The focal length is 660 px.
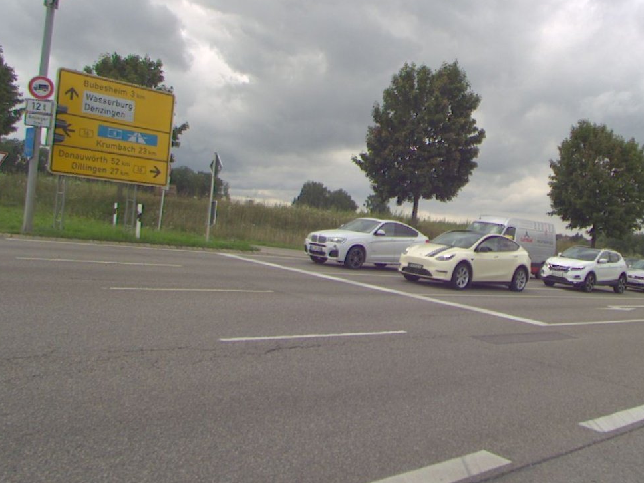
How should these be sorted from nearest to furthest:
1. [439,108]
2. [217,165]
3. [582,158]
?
[217,165] → [439,108] → [582,158]

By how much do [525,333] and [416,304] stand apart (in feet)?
8.95

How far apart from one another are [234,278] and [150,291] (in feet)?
10.5

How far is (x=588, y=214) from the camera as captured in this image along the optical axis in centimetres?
4642

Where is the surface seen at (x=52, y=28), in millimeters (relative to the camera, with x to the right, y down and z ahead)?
(-6884, -5325, 18181)

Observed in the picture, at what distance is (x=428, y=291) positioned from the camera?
15499mm

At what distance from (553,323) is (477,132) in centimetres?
2919

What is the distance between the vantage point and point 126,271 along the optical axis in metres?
12.6

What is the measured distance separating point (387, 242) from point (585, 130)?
112 ft

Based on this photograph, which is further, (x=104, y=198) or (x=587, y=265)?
(x=104, y=198)

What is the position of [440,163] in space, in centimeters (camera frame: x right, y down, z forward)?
(715, -453, 3880)

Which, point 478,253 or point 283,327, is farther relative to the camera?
point 478,253

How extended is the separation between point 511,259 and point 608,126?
37216mm

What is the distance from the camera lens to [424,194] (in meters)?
38.5

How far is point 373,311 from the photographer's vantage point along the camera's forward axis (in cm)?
1101

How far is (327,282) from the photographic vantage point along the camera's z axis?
49.4 feet

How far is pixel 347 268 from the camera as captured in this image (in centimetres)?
2001

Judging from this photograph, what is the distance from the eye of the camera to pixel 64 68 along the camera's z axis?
19.2 m

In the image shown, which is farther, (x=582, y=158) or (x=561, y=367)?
(x=582, y=158)

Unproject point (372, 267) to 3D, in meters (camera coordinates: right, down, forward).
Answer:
(1.69, 0.82, 21.50)

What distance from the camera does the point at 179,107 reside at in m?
21.1

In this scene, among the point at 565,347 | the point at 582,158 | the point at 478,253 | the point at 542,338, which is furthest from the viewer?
the point at 582,158

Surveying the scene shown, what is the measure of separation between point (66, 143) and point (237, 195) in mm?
19609
